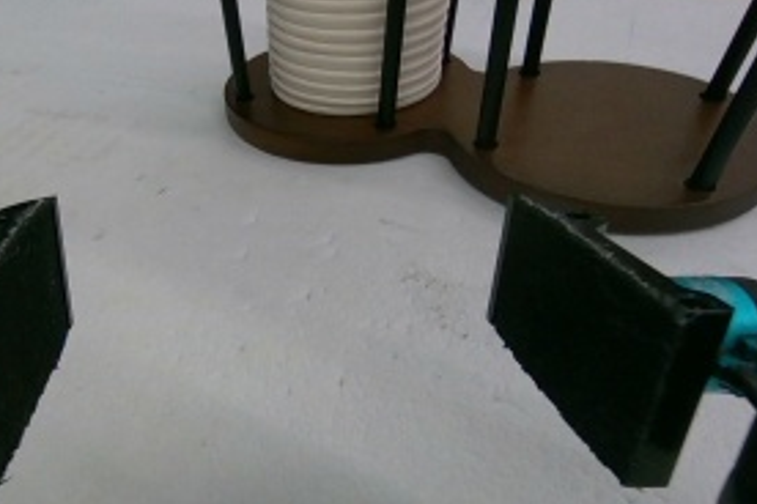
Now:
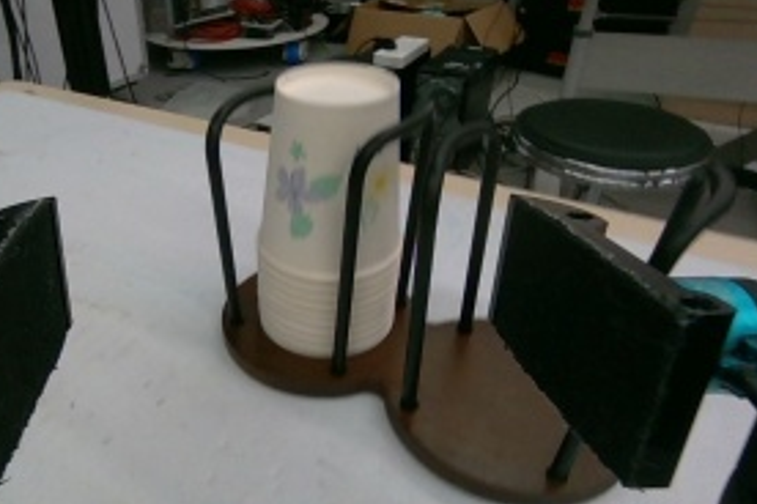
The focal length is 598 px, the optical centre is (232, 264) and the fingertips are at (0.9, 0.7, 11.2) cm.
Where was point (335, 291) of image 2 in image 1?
[384, 5]
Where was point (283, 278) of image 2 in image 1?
[309, 0]
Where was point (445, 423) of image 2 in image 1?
[536, 156]
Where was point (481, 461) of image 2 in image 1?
[594, 186]
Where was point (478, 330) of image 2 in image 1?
[545, 71]
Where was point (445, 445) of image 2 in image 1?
[543, 176]
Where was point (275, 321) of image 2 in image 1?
[297, 77]
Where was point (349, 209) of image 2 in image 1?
out of view
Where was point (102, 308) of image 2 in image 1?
[72, 116]
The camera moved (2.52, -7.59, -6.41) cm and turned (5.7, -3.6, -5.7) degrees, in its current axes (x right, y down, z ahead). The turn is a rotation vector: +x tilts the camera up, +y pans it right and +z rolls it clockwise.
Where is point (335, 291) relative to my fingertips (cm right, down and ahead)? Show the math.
Same point in image 1: (384, 5)
Lens distortion: small
With the camera's turn undone = (384, 5) rotated by (-5.7, 3.6, 5.7) degrees = (440, 86)
Shift in y = 86 - 291 = -205 px
Pixels from centre = 86 - 264 = -178 px
Depth = (focal length * move down - pixels from centre * move ahead) / shift = (598 * (-7.59) - (-178) * (-6.41)) / (-205) = (-4538.82 - 1140.98) / (-205) = -5679.8 / (-205) = 27.7 cm
Right of the camera = (x - centre x) * depth / focal length = (335 - 232) * 27.7 / 598 = 4.8 cm
Down from the camera = (y - centre y) * depth / focal length = (291 - 264) * 27.7 / 598 = 1.3 cm
From the fingertips = (right, down, depth) - fingertips = (4.8, 1.3, 27.7) - (0.9, 0.7, 11.2) = (3.9, 0.6, 16.5) cm
If I closed now, would that point be between the fingertips? no
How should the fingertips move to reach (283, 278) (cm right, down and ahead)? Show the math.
Same point in image 1: (309, 0)
Lens distortion: small
With the camera's turn undone = (309, 0) rotated by (-5.7, 3.6, 5.7) degrees = (366, 76)
Shift in y = 76 - 278 = -202 px
Pixels from centre = 76 - 264 = -188 px
Depth = (focal length * move down - pixels from centre * move ahead) / shift = (598 * (-7.59) - (-188) * (-6.41)) / (-202) = (-4538.82 - 1205.08) / (-202) = -5743.9 / (-202) = 28.4 cm
Right of the camera = (x - centre x) * depth / focal length = (283 - 232) * 28.4 / 598 = 2.4 cm
Down from the camera = (y - centre y) * depth / focal length = (278 - 264) * 28.4 / 598 = 0.7 cm
From the fingertips = (right, down, depth) - fingertips = (2.4, 0.7, 28.4) - (0.9, 0.7, 11.2) = (1.5, 0.0, 17.2) cm
If I closed now, would that point be between the fingertips? no
